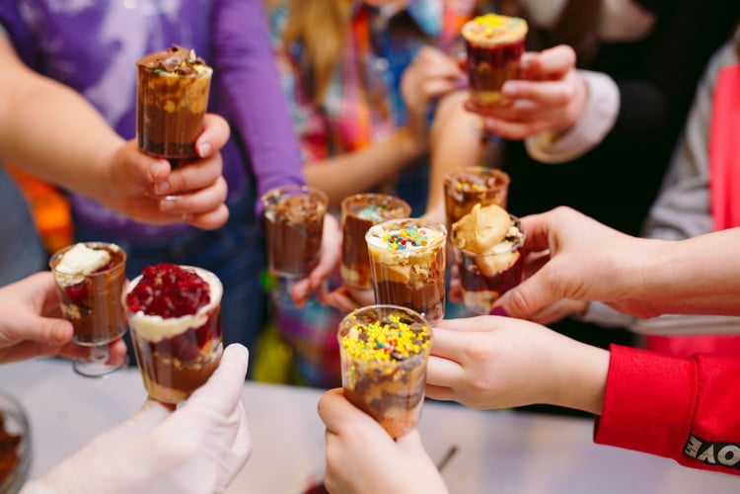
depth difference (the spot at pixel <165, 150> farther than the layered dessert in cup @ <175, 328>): 5.2 inches.
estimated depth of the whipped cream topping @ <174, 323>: 19.9 inches.
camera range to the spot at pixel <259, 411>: 29.0 inches.
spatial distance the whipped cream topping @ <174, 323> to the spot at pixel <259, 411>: 9.6 inches.
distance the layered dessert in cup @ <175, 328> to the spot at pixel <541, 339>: 8.4 inches.
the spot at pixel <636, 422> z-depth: 22.9 inches.
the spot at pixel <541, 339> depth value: 22.8 inches.
